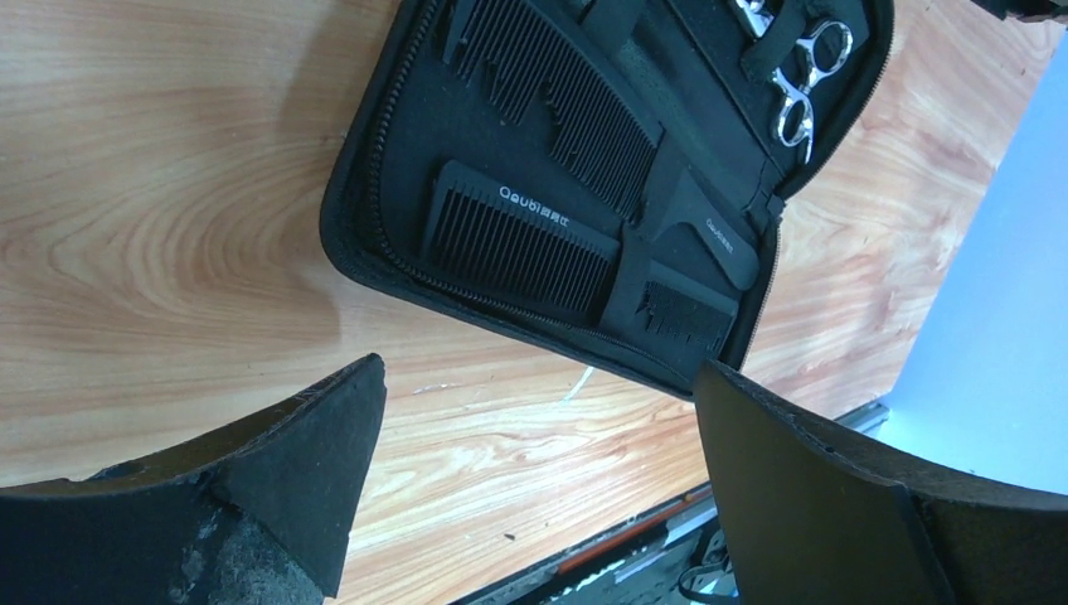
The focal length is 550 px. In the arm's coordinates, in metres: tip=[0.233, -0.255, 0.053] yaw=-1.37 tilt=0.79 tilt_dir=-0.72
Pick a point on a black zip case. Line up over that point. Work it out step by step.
Black zip case: at (568, 175)
Where the gripper would land: (490, 337)
Offset right in the picture ~ 0.034 m
Offset up in the picture ~ 0.043 m
Picture right, in the arm's axes = (cos(yaw), sin(yaw)) = (cos(-1.37), sin(-1.37)) = (0.199, -0.980)
Picture up, in the arm's axes = (-sin(yaw), cos(yaw)) = (0.980, 0.199)
Move = offset right * picture right + offset up * picture up = 0.034 * (0.199, -0.980) + 0.043 * (0.980, 0.199) = (0.049, -0.025) m
Target = tip + move = (0.233, -0.255) + (0.049, -0.025) = (0.282, -0.280) m
Length of the move = sqrt(0.049**2 + (-0.025)**2) = 0.055 m
Lined up already (within 0.02 m)? 0.055 >= 0.02, so no
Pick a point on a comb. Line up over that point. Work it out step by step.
Comb: at (524, 255)
Where the gripper would land: (490, 337)
Offset right in the picture ~ 0.016 m
Offset up in the picture ~ 0.021 m
Picture right, in the arm's axes = (cos(yaw), sin(yaw)) = (cos(-1.37), sin(-1.37)) = (0.199, -0.980)
Picture up, in the arm's axes = (-sin(yaw), cos(yaw)) = (0.980, 0.199)
Move = offset right * picture right + offset up * picture up = 0.016 * (0.199, -0.980) + 0.021 * (0.980, 0.199) = (0.024, -0.012) m
Target = tip + move = (0.233, -0.255) + (0.024, -0.012) = (0.257, -0.267) m
Length of the move = sqrt(0.024**2 + (-0.012)**2) = 0.027 m
Lined up already (within 0.02 m)? 0.027 >= 0.02, so no
